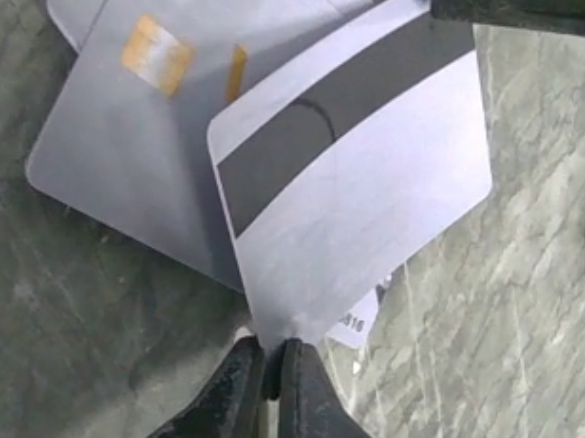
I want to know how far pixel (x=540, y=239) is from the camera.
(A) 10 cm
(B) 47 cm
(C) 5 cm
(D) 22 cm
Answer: D
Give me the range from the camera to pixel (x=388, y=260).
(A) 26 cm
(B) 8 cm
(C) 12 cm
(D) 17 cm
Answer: D
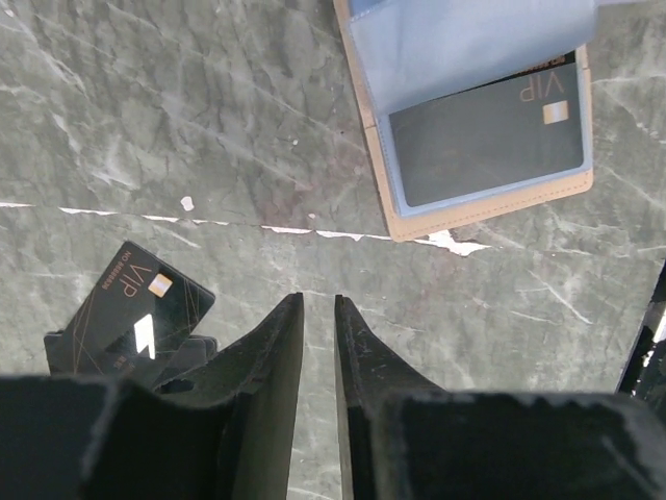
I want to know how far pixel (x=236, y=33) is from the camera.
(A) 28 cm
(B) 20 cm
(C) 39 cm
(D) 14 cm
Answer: B
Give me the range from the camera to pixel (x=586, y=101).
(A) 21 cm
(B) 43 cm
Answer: A
